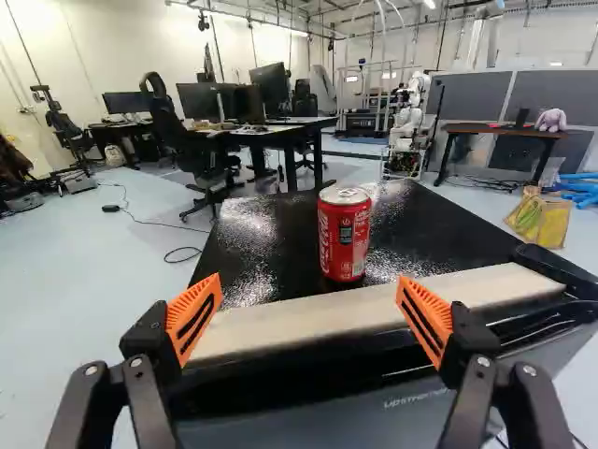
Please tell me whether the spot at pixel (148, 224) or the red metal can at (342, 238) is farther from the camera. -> spot at pixel (148, 224)
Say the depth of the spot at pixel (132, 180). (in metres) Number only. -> 3.60
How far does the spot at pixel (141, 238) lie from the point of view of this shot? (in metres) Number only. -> 1.96
